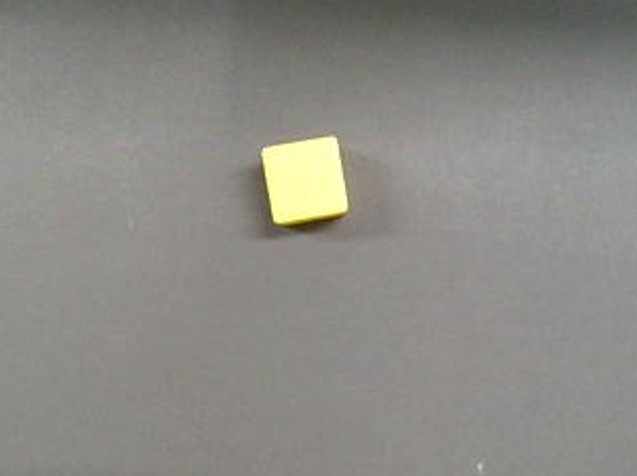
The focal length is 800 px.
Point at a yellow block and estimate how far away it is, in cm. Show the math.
Location: (305, 171)
Edges: (299, 143), (312, 220)
Size in the image = sqrt((312 - 299)^2 + (220 - 143)^2) = 78 px
True size ≈ 5.1 cm
Depth = focal length * true size / size in the image = 800 * 5.1 / 78 = 52.3 cm
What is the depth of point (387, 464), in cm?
58.4
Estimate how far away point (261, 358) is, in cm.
58.1
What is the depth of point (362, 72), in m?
0.56
